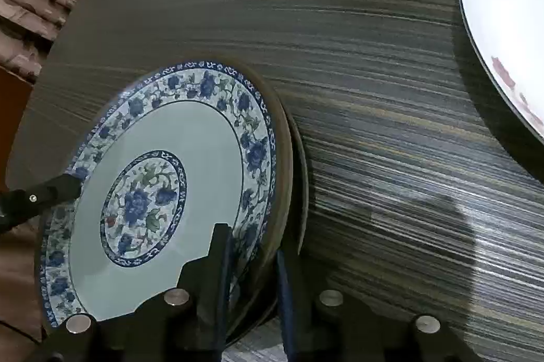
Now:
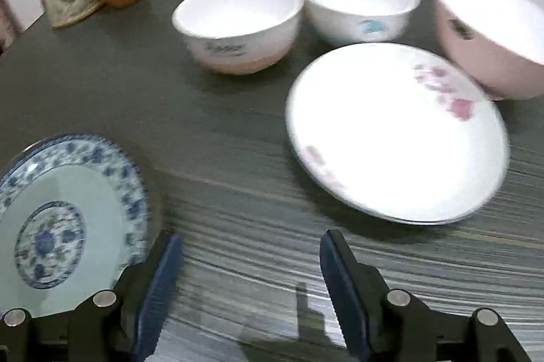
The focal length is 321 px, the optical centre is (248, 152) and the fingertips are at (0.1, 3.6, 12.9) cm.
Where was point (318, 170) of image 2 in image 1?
[513, 96]
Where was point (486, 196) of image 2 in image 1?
out of view
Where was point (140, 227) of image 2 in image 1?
[263, 180]
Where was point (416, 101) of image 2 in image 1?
out of view
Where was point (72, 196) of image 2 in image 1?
[174, 142]
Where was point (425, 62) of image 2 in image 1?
out of view
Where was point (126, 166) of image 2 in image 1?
[244, 93]
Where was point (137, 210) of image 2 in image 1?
[261, 154]
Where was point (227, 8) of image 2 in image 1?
out of view
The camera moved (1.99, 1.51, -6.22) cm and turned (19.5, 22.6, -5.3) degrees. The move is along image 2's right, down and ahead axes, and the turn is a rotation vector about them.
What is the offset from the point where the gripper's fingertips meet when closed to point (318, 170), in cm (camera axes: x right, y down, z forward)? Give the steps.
Same point in image 1: (513, 96)
Lens distortion: too large to triangulate
Depth by eye ≈ 19.3 cm
Right of the camera = (x - centre x) × depth / focal length = (318 - 248) × 19.3 / 321 = 4.2 cm
Down from the camera = (y - centre y) × depth / focal length = (170 - 152) × 19.3 / 321 = 1.1 cm
From the fingertips = (right, down, depth) - fingertips = (4.2, 1.1, 19.3) - (0.1, 3.6, 12.9) = (4.1, -2.5, 6.4) cm
Would closing now pinch that exact spot? no
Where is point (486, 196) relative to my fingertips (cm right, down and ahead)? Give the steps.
Same point in image 1: out of view, so can't triangulate
Depth by eye ≈ 16.0 cm
Right of the camera ≈ 15.0 cm
Down from the camera ≈ 2.8 cm
From the fingertips = (right, down, depth) - fingertips = (15.0, 2.8, 16.0) - (0.1, 3.6, 12.9) = (14.9, -0.8, 3.1) cm
Would closing now pinch that exact spot? no
